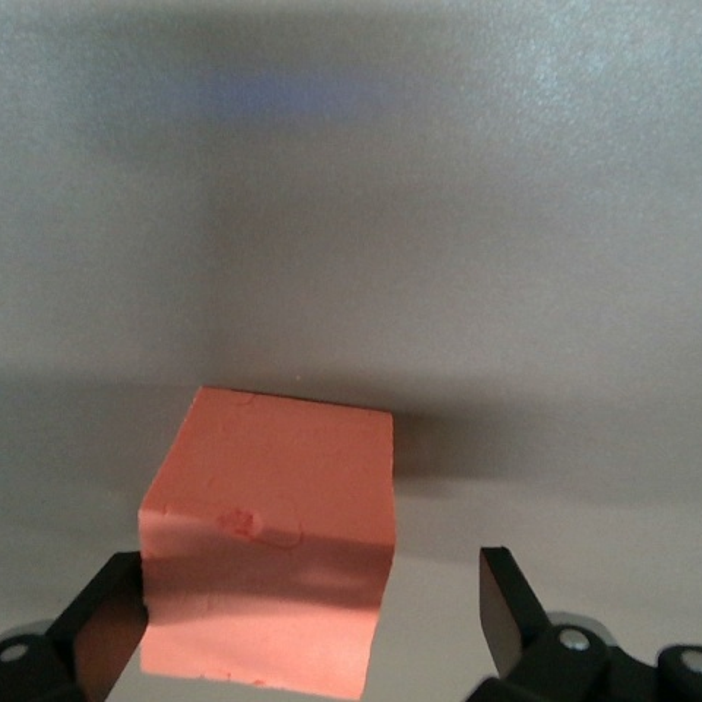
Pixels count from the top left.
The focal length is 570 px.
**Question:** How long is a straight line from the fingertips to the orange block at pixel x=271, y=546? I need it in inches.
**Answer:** 1.3

